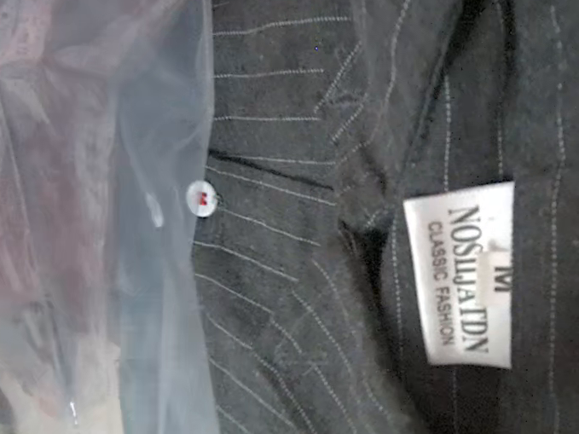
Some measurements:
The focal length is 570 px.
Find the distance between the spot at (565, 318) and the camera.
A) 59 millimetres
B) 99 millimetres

B

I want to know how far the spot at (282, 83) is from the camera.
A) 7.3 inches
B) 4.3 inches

A

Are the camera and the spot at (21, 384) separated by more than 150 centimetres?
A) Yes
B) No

B

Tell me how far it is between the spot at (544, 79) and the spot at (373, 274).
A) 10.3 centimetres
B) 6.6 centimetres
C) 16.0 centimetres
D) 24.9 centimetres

B

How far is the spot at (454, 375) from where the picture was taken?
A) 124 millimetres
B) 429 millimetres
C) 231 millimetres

A

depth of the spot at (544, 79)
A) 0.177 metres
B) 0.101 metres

B

